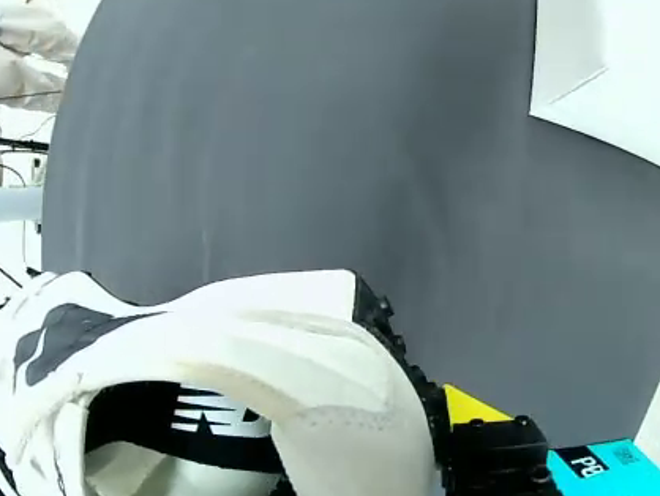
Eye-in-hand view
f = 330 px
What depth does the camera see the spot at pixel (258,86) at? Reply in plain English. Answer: About 12.3 inches.
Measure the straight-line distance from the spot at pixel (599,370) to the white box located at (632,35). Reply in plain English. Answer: It comes to 17.9 inches.
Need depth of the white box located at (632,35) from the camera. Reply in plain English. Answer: That's 8.9 inches.
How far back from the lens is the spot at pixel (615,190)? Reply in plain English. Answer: That's 10.3 inches.
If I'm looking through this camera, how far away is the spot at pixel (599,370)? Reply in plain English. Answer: Estimated at 11.2 inches.
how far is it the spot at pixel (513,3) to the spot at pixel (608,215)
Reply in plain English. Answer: 10.7 inches
